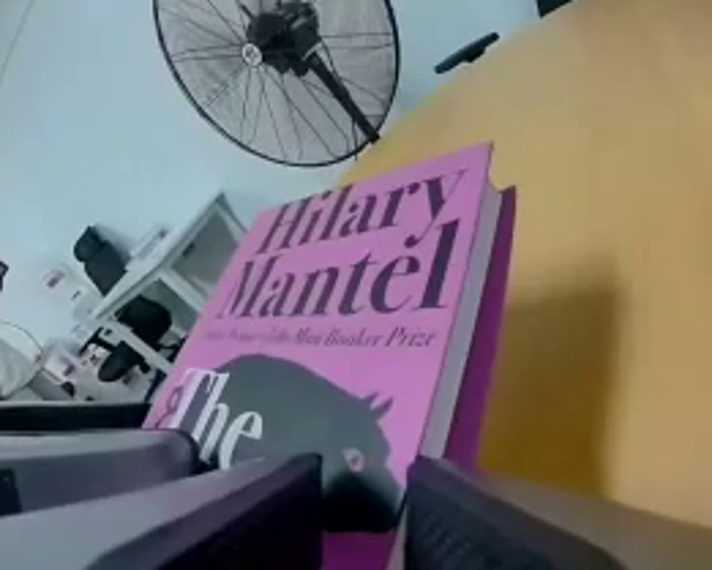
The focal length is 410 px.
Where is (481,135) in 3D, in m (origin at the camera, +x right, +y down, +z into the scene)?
(0.140, -0.166, 0.429)

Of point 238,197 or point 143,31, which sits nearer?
point 143,31

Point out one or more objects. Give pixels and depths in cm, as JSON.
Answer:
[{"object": "pink book", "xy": [345, 274], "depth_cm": 15.6}]

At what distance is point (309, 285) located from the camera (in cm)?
16.5

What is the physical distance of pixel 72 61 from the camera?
5.305 feet

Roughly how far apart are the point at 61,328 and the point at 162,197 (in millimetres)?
1838

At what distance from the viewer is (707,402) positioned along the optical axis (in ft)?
0.42

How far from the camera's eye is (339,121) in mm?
1105

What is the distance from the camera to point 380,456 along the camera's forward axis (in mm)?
106

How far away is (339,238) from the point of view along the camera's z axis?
0.558 feet

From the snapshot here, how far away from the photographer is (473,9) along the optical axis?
1.19 m

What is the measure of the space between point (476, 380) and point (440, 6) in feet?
4.86

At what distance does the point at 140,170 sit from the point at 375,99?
4.993 feet

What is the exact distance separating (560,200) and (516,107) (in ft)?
0.68

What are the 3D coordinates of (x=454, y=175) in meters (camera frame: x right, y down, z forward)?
(0.036, -0.040, 0.146)

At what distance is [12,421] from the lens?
15.9cm

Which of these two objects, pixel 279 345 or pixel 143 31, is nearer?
pixel 279 345

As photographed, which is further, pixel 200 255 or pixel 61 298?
pixel 61 298
